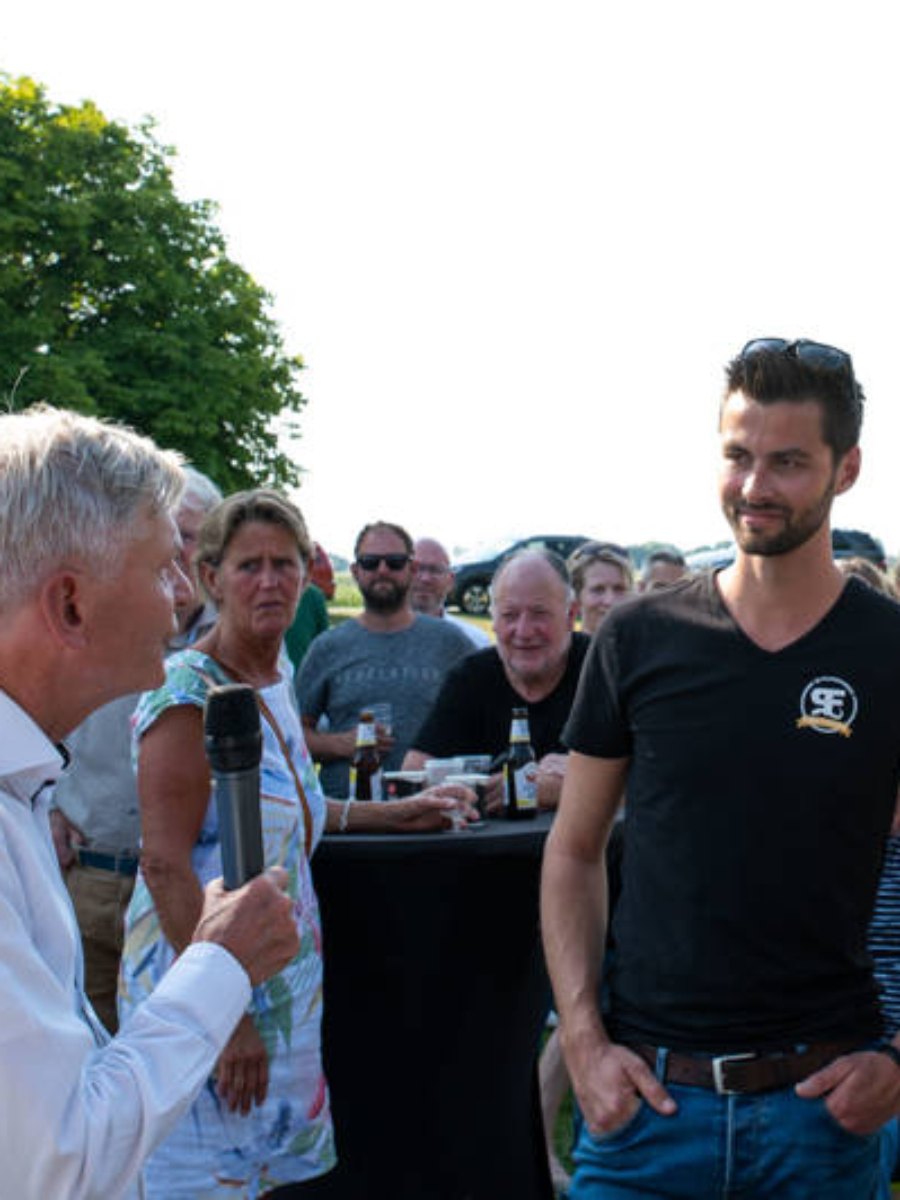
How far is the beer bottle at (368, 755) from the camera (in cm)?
474.0
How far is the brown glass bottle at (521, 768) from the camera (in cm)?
406.2
